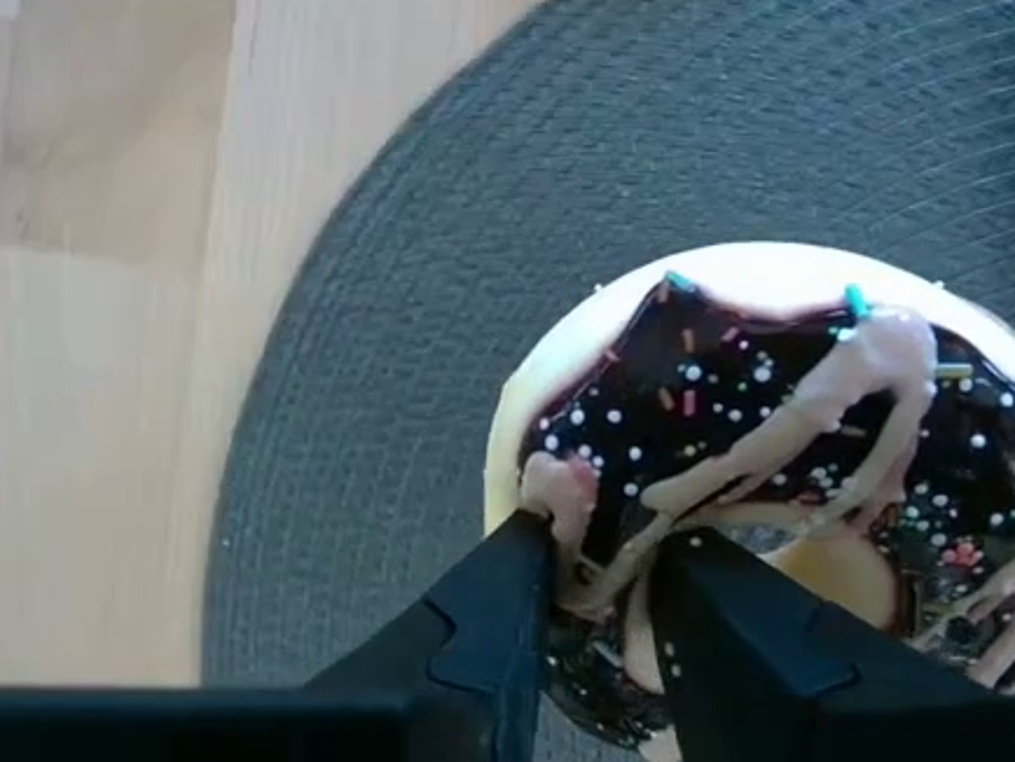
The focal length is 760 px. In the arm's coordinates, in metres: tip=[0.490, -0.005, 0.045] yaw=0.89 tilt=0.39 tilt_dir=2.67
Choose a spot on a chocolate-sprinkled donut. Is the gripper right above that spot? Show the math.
Chocolate-sprinkled donut: at (808, 510)
Going straight down, the gripper lands at: (602, 544)
Gap right in the picture ≈ 0.024 m
Gap up in the picture ≈ 0.007 m
Picture right, in the arm's axes = (cos(yaw), sin(yaw)) = (cos(0.89), sin(0.89)) = (0.629, 0.777)
Picture up, in the arm's axes = (-sin(yaw), cos(yaw)) = (-0.777, 0.629)
Move = gap right × picture right + gap up × picture up = 0.024 × (0.629, 0.777) + 0.007 × (-0.777, 0.629) = (0.010, 0.023) m
Target = tip + move = (0.490, -0.005) + (0.010, 0.023) = (0.500, 0.018) m
Distance to move = √(0.010² + 0.023²) = 0.025 m
Lined up (within 0.02 m)? 0.025 ≥ 0.02, so no
